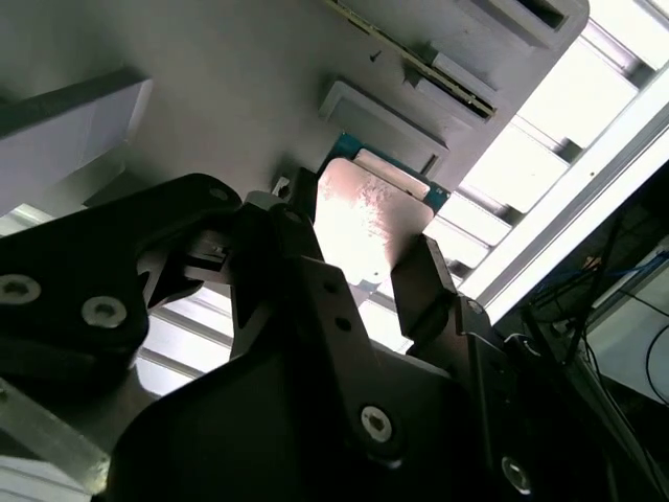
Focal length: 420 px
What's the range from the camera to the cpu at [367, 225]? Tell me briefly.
The camera is 150 millimetres from the cpu at [367, 225].
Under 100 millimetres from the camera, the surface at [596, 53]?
no
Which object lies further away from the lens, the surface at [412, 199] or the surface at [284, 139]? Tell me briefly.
The surface at [284, 139], by depth.
